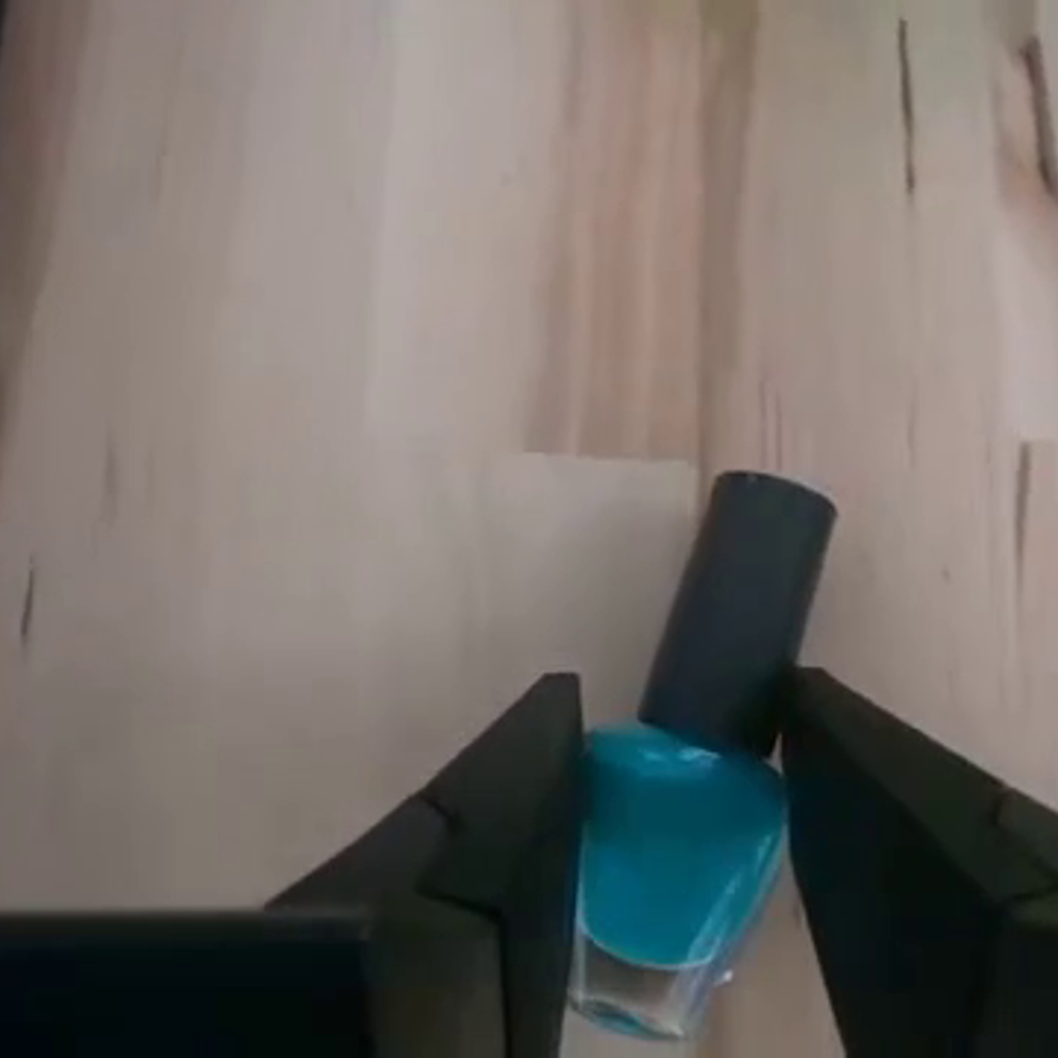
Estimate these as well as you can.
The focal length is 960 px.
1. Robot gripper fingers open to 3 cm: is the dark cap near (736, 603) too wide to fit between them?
no
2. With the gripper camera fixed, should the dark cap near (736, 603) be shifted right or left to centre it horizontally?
left
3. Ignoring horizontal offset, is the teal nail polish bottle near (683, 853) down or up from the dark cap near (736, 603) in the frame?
down
